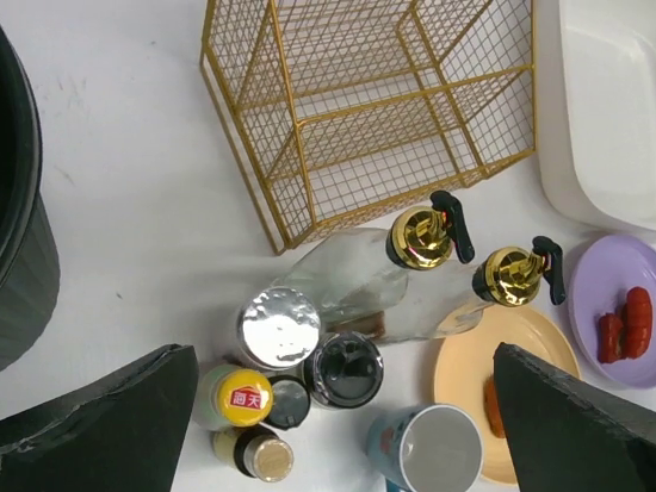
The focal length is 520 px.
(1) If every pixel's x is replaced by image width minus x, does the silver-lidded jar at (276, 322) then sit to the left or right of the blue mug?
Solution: Right
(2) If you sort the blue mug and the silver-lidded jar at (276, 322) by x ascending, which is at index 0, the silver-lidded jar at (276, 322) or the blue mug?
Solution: The silver-lidded jar
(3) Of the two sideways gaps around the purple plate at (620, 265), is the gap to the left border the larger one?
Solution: Yes
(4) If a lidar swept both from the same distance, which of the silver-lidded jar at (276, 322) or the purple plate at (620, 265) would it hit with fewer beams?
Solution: The silver-lidded jar
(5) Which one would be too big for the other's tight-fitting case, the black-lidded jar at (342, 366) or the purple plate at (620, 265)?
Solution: The purple plate
